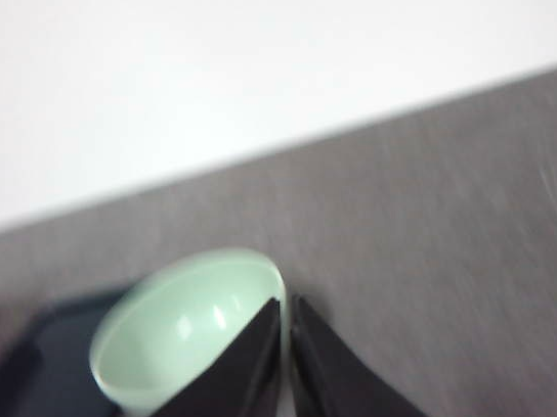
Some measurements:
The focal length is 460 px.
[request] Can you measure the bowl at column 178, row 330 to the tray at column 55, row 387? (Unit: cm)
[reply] about 13.2cm
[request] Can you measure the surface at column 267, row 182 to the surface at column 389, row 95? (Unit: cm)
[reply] about 23.0cm
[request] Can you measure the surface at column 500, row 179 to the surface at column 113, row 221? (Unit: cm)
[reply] about 51.1cm
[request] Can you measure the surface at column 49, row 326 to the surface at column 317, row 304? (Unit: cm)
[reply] about 27.7cm
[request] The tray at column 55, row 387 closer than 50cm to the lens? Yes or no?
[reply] yes
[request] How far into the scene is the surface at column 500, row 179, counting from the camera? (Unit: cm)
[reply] about 43.8cm
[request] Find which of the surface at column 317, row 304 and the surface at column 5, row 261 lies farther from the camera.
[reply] the surface at column 5, row 261
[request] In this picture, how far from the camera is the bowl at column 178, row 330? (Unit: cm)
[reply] about 32.6cm
